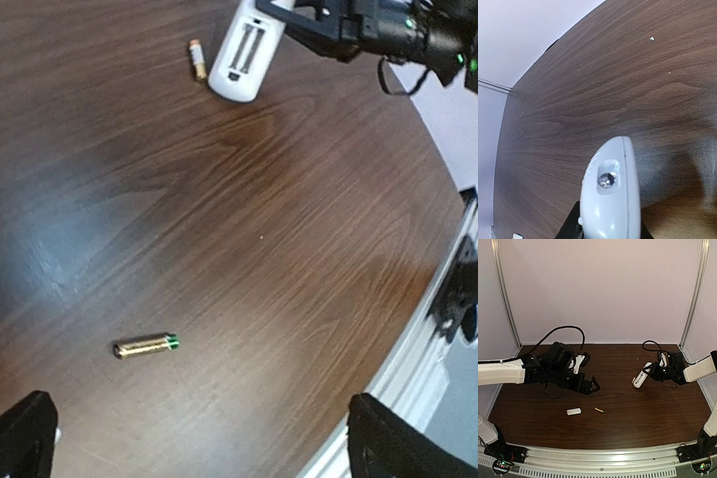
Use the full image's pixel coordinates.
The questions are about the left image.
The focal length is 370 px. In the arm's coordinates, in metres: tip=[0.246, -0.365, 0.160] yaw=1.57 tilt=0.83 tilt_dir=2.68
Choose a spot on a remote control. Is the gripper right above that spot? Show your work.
Remote control: pixel (244, 42)
Where the gripper would land: (100, 368)
Gap right in the image ≈ 0.092 m
Gap up in the image ≈ 0.266 m
Image right, in the arm's axes = (cos(yaw), sin(yaw)) = (cos(1.57), sin(1.57)) = (0.001, 1.000)
Image up, in the arm's axes = (-sin(yaw), cos(yaw)) = (-1.000, 0.001)
Move = gap right × image right + gap up × image up = 0.092 × (0.001, 1.000) + 0.266 × (-1.000, 0.001) = (-0.266, 0.092) m
Goal = tip + move = (0.246, -0.365) + (-0.266, 0.092) = (-0.020, -0.273) m
Length of the move = √((-0.266)² + 0.092²) = 0.281 m
Lined up (within 0.02 m)? 0.281 ≥ 0.02, so no
